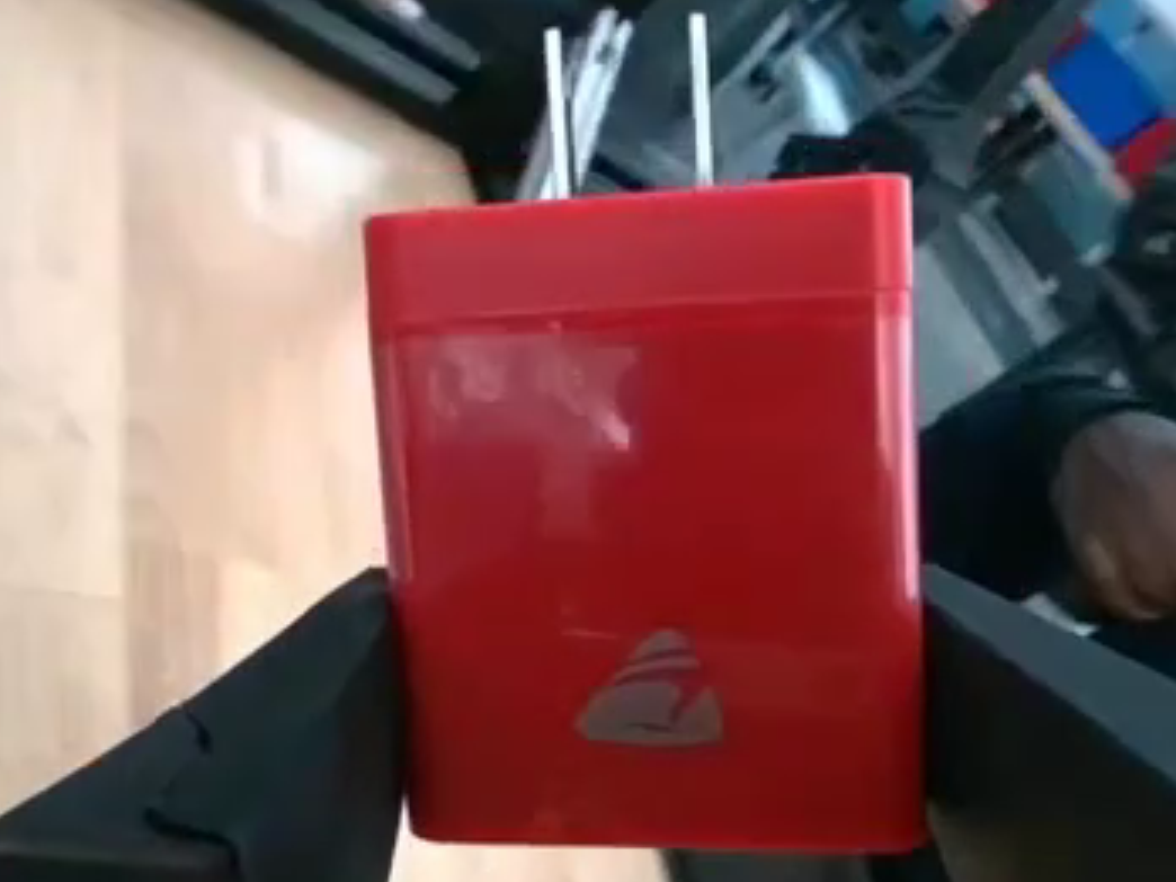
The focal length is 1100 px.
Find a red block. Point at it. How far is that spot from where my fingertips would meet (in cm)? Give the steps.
Where the fingertips would meet: at (644, 605), depth ≈ 11.0 cm
Red block: at (643, 501), depth ≈ 9.2 cm
Forward = object depth − fingertip depth = 9.2 − 11.0 = -1.8 cm
Right of the fingertips ≈ -0.2 cm
Down from the fingertips ≈ -1.2 cm
Distance = √(forward² + right² + down²) = √((-1.8)² + (-0.2)² + (-1.2)²) = 2.2 cm
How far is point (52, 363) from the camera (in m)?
0.303
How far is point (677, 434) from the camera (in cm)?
9.1
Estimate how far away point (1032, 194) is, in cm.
334.9
